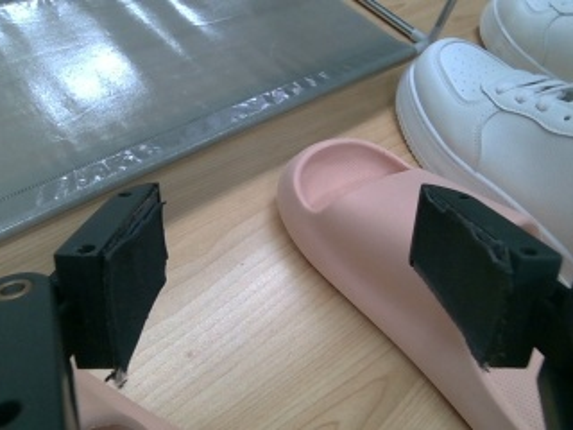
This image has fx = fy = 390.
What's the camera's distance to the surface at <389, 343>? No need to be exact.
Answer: 24 cm
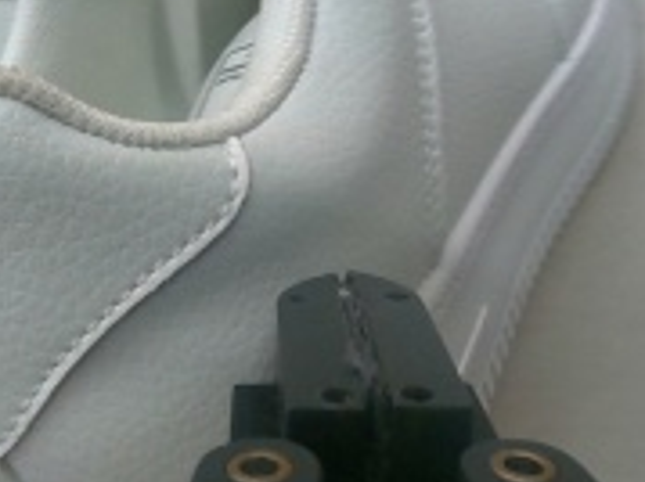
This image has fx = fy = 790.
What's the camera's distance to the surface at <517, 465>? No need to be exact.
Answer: 7 cm
